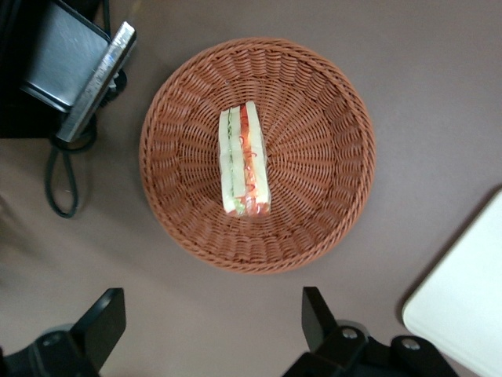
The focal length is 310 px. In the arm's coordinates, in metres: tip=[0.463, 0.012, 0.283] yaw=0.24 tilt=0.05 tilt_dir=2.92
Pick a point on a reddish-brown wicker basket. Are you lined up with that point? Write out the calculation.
Reddish-brown wicker basket: at (316, 125)
Spot straight below the gripper: (253, 201)
Gap right in the image ≈ 0.087 m
Gap up in the image ≈ 0.105 m
Image right, in the arm's axes = (cos(yaw), sin(yaw)) = (cos(0.24), sin(0.24)) = (0.971, 0.238)
Image up, in the arm's axes = (-sin(yaw), cos(yaw)) = (-0.238, 0.971)
Move = gap right × image right + gap up × image up = 0.087 × (0.971, 0.238) + 0.105 × (-0.238, 0.971) = (0.059, 0.123) m
Goal = tip + move = (0.463, 0.012) + (0.059, 0.123) = (0.522, 0.135) m
Length of the move = √(0.059² + 0.123²) = 0.136 m
Lined up (within 0.02 m)? 0.136 ≥ 0.02, so no
